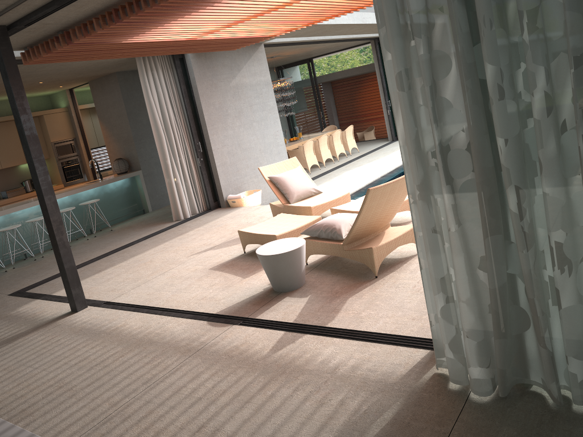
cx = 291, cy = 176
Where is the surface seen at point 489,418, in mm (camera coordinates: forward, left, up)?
(2406, -949, -1159)

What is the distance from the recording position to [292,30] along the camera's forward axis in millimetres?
8344

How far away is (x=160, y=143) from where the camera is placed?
28.8 ft

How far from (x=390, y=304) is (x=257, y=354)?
43.5 inches

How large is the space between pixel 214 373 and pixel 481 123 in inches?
92.9

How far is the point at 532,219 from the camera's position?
228cm

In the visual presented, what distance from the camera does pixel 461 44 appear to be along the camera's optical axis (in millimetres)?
2240

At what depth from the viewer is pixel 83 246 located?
856 cm

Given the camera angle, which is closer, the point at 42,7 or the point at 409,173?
the point at 409,173

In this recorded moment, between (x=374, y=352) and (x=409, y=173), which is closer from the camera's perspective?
(x=409, y=173)

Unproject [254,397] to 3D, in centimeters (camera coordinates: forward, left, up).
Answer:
(300, 22, -132)

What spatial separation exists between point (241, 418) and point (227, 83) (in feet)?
24.8

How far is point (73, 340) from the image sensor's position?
4493 mm

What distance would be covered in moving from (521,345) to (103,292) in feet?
15.4

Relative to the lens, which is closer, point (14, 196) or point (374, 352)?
point (374, 352)

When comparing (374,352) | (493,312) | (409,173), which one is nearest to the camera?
(493,312)

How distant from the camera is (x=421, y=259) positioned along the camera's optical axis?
2758mm

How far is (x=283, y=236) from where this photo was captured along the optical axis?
556 cm

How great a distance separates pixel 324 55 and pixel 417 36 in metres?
15.7

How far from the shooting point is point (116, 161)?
10.4m

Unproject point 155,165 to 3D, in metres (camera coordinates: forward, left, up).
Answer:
(10.79, 2.91, 0.22)

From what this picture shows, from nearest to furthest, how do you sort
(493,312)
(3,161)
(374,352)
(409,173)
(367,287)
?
(493,312) → (409,173) → (374,352) → (367,287) → (3,161)

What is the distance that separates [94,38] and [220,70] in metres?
4.12
